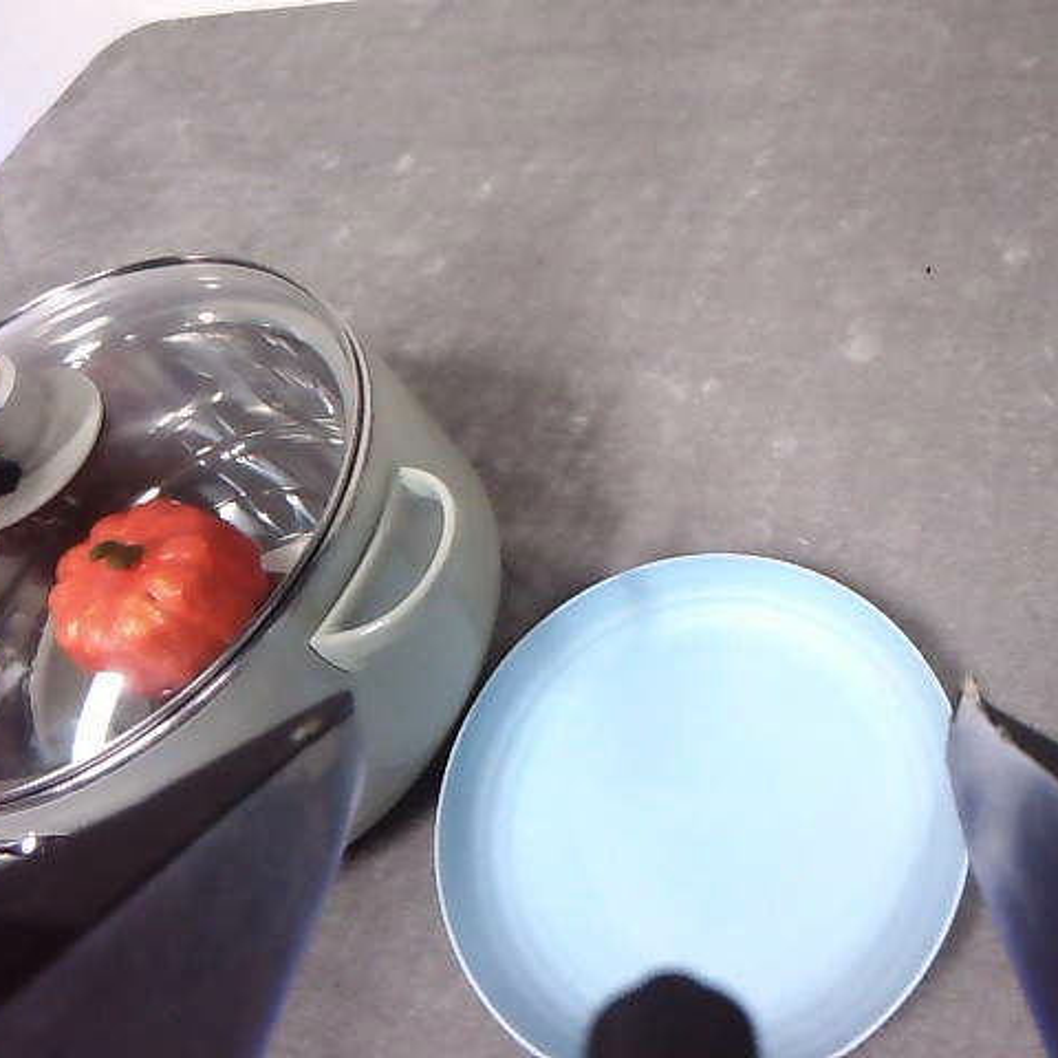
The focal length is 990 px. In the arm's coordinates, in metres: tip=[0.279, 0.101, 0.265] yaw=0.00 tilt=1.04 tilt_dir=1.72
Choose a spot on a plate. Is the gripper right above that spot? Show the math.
Plate: at (706, 805)
Spot straight below the gripper: (831, 1054)
Gap right in the image ≈ -0.039 m
Gap up in the image ≈ 0.085 m
Image right, in the arm's axes = (cos(yaw), sin(yaw)) = (cos(0.00), sin(0.00)) = (1.000, 0.000)
Image up, in the arm's axes = (-sin(yaw), cos(yaw)) = (0.000, 1.000)
Move = gap right · image right + gap up · image up = -0.039 · (1.000, 0.000) + 0.085 · (0.000, 1.000) = (-0.039, 0.085) m
Goal = tip + move = (0.279, 0.101) + (-0.039, 0.085) = (0.240, 0.186) m
Length of the move = √((-0.039)² + 0.085²) = 0.094 m
Lined up (within 0.02 m)? 0.094 ≥ 0.02, so no
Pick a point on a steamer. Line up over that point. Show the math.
Steamer: at (430, 598)
Spot straight below the gripper: (831, 1054)
Gap right in the image ≈ -0.107 m
Gap up in the image ≈ 0.117 m
Image right, in the arm's axes = (cos(yaw), sin(yaw)) = (cos(0.00), sin(0.00)) = (1.000, 0.000)
Image up, in the arm's axes = (-sin(yaw), cos(yaw)) = (0.000, 1.000)
Move = gap right · image right + gap up · image up = -0.107 · (1.000, 0.000) + 0.117 · (0.000, 1.000) = (-0.107, 0.117) m
Goal = tip + move = (0.279, 0.101) + (-0.107, 0.117) = (0.172, 0.218) m
Length of the move = √((-0.107)² + 0.117²) = 0.159 m
Lined up to begin with (within 0.02 m)? 0.159 ≥ 0.02, so no
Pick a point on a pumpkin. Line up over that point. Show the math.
Pumpkin: at (157, 591)
Spot straight below the gripper: (831, 1054)
Gap right in the image ≈ -0.229 m
Gap up in the image ≈ 0.148 m
Image right, in the arm's axes = (cos(yaw), sin(yaw)) = (cos(0.00), sin(0.00)) = (1.000, 0.000)
Image up, in the arm's axes = (-sin(yaw), cos(yaw)) = (0.000, 1.000)
Move = gap right · image right + gap up · image up = -0.229 · (1.000, 0.000) + 0.148 · (0.000, 1.000) = (-0.229, 0.148) m
Goal = tip + move = (0.279, 0.101) + (-0.229, 0.148) = (0.050, 0.249) m
Length of the move = √((-0.229)² + 0.148²) = 0.273 m
Lined up to begin with (within 0.02 m)? 0.273 ≥ 0.02, so no
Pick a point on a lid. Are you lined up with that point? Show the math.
Lid: at (201, 422)
Spot straight below the gripper: (831, 1054)
Gap right in the image ≈ -0.251 m
Gap up in the image ≈ 0.252 m
Image right, in the arm's axes = (cos(yaw), sin(yaw)) = (cos(0.00), sin(0.00)) = (1.000, 0.000)
Image up, in the arm's axes = (-sin(yaw), cos(yaw)) = (0.000, 1.000)
Move = gap right · image right + gap up · image up = -0.251 · (1.000, 0.000) + 0.252 · (0.000, 1.000) = (-0.251, 0.252) m
Goal = tip + move = (0.279, 0.101) + (-0.251, 0.252) = (0.028, 0.353) m
Length of the move = √((-0.251)² + 0.252²) = 0.356 m
Lined up (within 0.02 m)? 0.356 ≥ 0.02, so no
